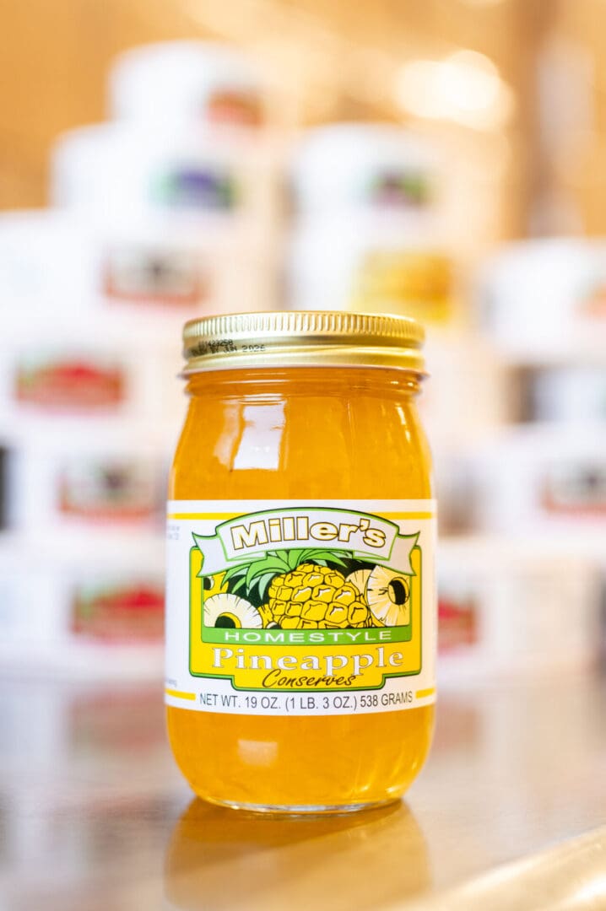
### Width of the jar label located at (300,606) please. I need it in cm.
7.7 cm

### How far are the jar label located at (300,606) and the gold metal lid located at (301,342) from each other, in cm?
7.6 cm

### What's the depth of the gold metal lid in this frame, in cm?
52.6 cm

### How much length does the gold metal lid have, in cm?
7.0 cm

